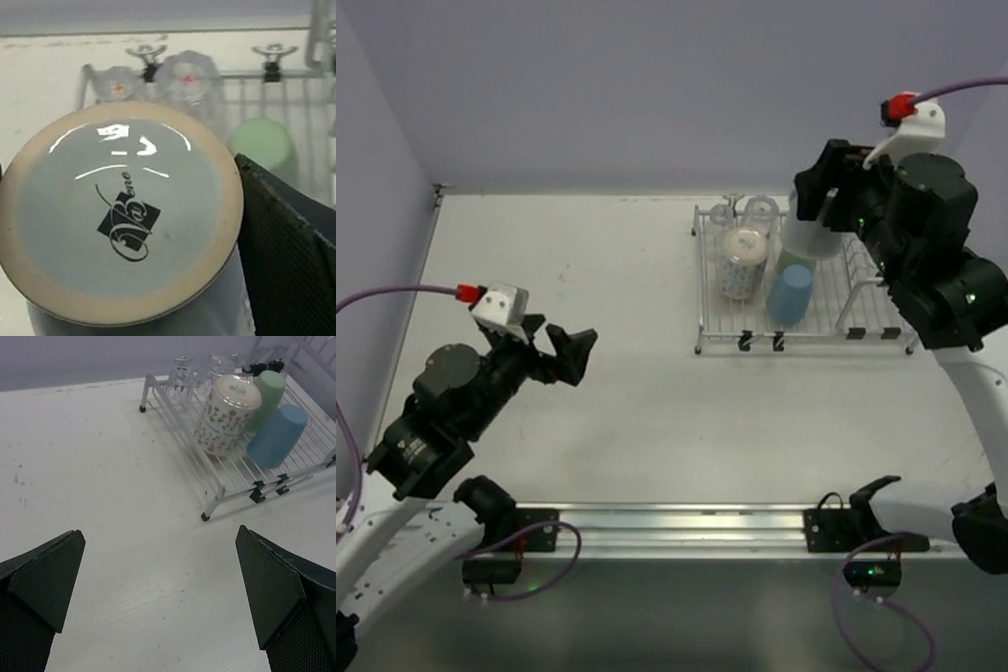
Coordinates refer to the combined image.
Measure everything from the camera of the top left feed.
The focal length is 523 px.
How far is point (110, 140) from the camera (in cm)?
14.5
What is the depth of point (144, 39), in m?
0.745
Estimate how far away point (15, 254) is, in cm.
13.1
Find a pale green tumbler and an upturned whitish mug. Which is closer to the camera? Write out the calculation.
Pale green tumbler: at (264, 148), depth ≈ 45.9 cm
Upturned whitish mug: at (118, 213), depth ≈ 13.6 cm
Depths: 13.6 < 45.9
Closer to the camera: upturned whitish mug
